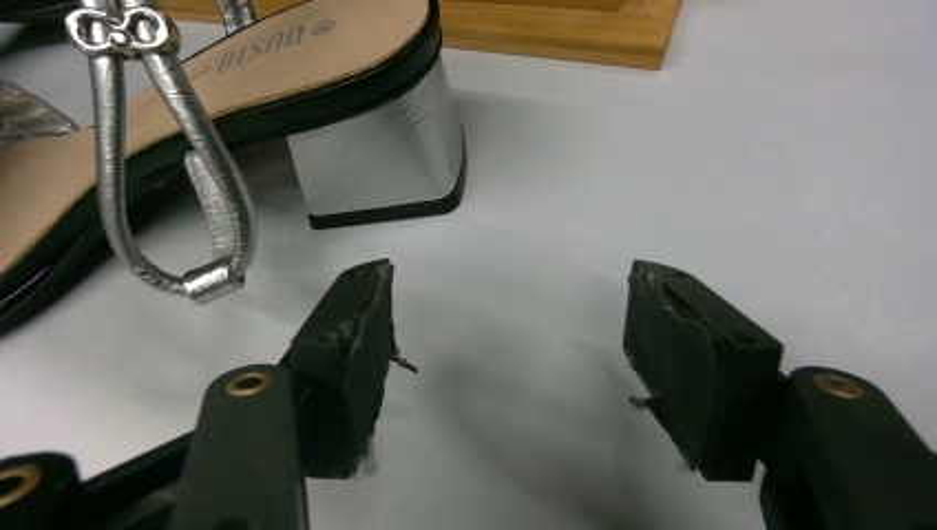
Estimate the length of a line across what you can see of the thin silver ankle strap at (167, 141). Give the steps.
Actual span ≈ 2.2 cm
Opposite edges: (98, 171), (210, 123)
Span in pixels = √((210 - 98)² + (171 - 123)²) = 122 px
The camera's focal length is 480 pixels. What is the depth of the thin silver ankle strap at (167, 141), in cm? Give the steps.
Depth = focal length · actual span / span in pixels = 480 · 2.2 / 122 = 8.7 cm
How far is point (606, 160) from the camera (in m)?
0.154
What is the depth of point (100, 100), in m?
0.085
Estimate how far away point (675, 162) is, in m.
0.149
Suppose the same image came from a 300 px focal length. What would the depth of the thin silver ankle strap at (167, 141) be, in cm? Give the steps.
Depth = focal length · actual span / span in pixels = 300 · 2.2 / 122 = 5.4 cm
